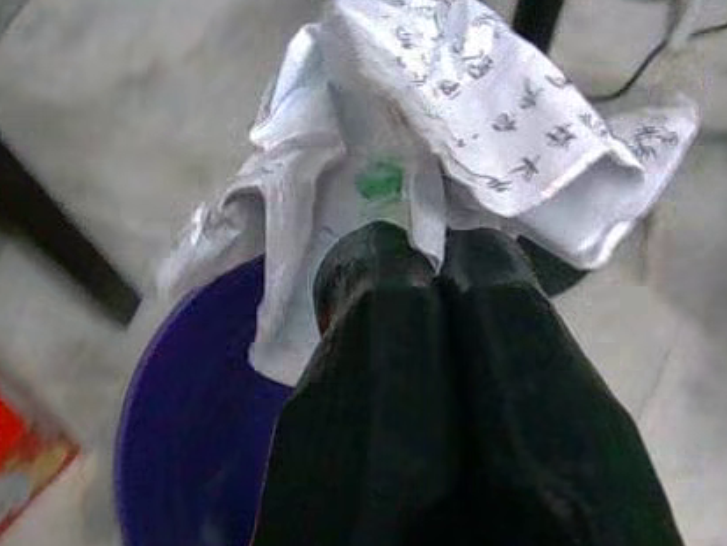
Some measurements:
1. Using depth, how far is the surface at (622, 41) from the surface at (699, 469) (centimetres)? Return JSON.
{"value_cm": 50.1}
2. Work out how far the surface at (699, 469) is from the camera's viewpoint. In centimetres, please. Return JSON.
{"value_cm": 69.5}
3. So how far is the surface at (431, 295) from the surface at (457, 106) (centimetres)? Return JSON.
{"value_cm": 3.7}
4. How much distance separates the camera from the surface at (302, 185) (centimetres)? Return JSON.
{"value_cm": 11.5}
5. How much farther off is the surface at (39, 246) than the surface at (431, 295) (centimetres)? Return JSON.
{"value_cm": 47.3}
